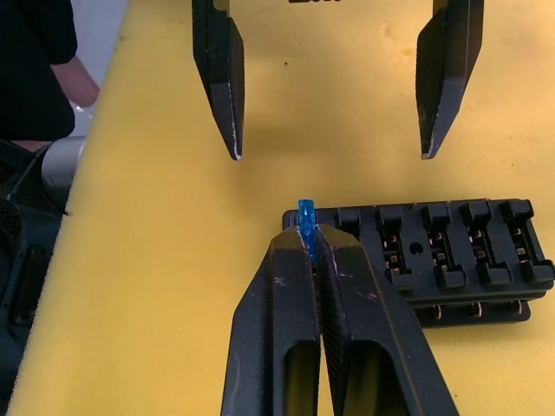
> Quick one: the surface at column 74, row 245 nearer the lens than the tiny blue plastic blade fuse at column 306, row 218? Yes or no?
No.
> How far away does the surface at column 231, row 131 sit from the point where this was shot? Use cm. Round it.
Approximately 13 cm.
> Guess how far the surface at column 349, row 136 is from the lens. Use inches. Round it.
Approximately 7 in.
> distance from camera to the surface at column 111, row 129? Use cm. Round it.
Approximately 18 cm.
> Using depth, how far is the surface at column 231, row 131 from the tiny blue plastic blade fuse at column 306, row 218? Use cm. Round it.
Approximately 5 cm.
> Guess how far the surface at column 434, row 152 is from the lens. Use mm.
Approximately 132 mm.
